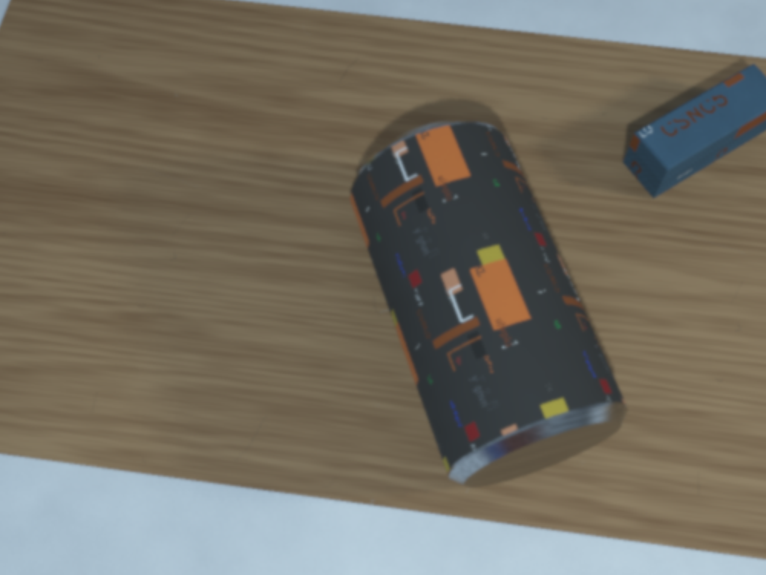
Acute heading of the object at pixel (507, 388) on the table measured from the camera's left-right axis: 72 deg
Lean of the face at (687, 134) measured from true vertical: 90 deg
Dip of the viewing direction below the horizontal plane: 66 deg
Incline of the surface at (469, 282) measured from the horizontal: 14 deg
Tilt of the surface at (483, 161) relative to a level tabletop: 25 deg
